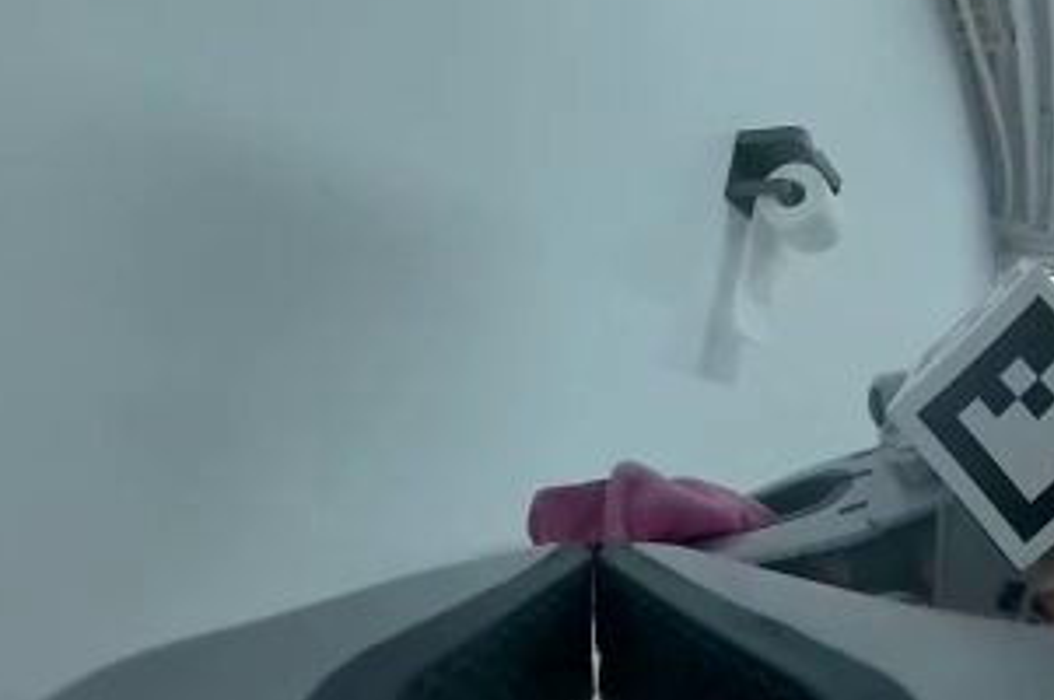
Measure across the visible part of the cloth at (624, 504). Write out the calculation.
Real size ≈ 10.5 cm
Edges: (530, 504), (765, 504)
Apparent size = 765 − 530 = 235 px
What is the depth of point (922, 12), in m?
1.525
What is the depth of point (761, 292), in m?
0.742
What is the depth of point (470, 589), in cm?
8.6
